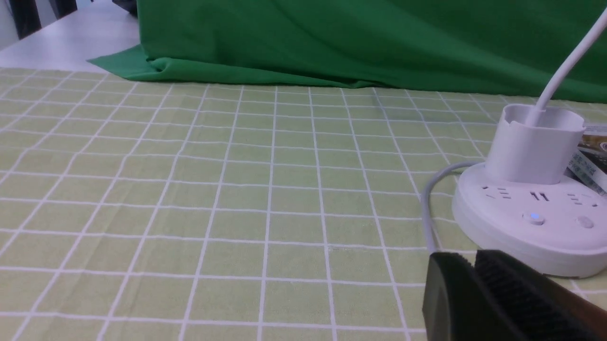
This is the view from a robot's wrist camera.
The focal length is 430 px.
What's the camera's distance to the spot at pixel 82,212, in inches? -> 14.2 in or so.
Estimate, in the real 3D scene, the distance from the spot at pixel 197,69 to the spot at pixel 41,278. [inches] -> Roughly 15.2 in in a straight line.
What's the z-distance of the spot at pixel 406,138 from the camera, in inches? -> I'd estimate 20.4 in.
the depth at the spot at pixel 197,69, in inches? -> It's about 24.1 in away.
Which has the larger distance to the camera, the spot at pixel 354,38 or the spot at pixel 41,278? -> My answer is the spot at pixel 354,38.
